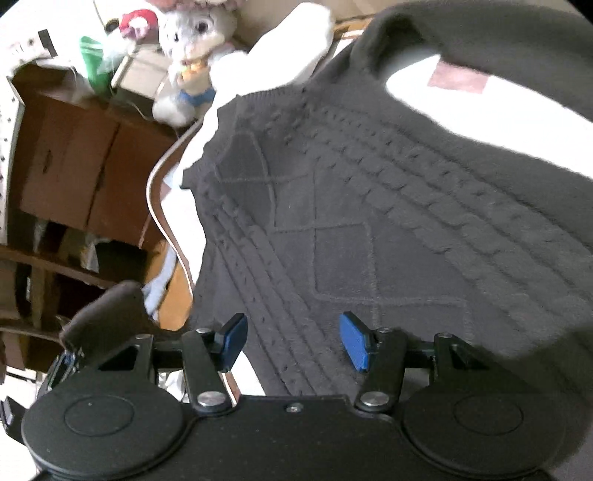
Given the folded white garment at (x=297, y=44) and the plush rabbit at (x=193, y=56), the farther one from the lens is the plush rabbit.
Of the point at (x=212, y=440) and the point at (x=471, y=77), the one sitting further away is the point at (x=471, y=77).
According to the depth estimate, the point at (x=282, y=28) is 0.362 metres from the camera.
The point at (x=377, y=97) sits 0.243 metres from the camera.
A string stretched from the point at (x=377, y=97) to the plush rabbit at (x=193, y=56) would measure 0.555 metres.
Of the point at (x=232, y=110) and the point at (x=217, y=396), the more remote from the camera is the point at (x=232, y=110).
